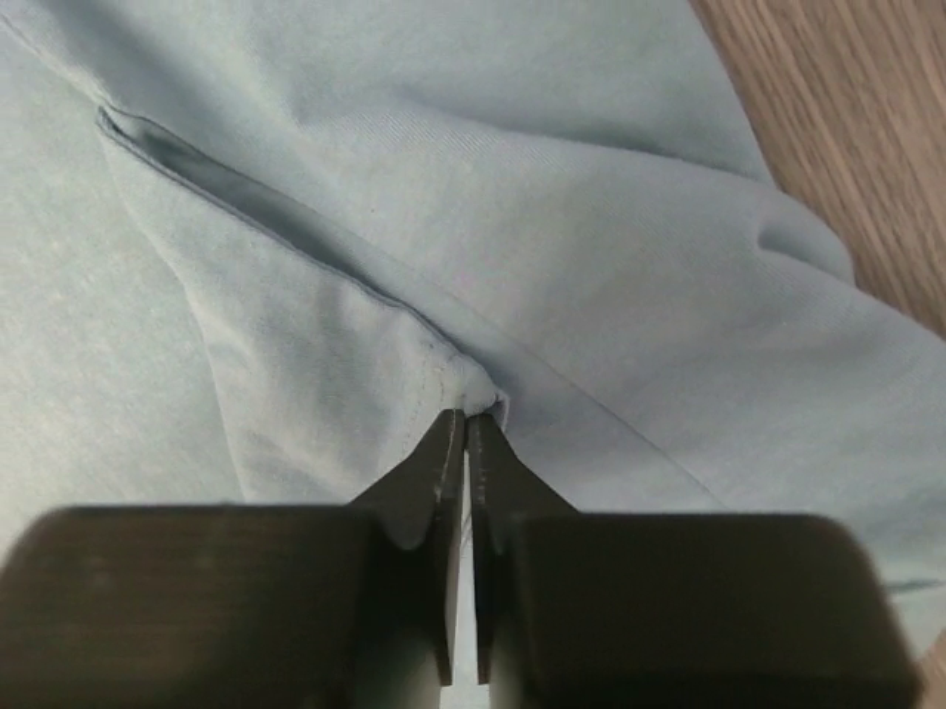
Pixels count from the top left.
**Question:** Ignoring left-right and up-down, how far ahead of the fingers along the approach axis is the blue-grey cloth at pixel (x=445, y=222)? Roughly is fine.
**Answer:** I'd say 1 in.

